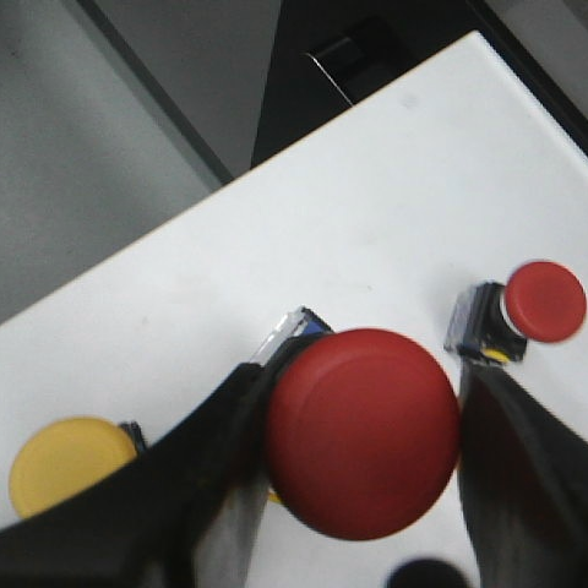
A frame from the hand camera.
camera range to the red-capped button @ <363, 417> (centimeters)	11.0
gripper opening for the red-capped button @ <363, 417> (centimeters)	3.7
